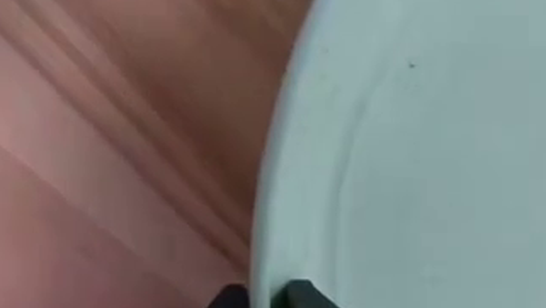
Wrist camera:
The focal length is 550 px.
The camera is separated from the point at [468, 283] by 12.5 cm.
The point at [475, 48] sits 11.8 cm from the camera.
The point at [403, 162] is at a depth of 11.7 cm.
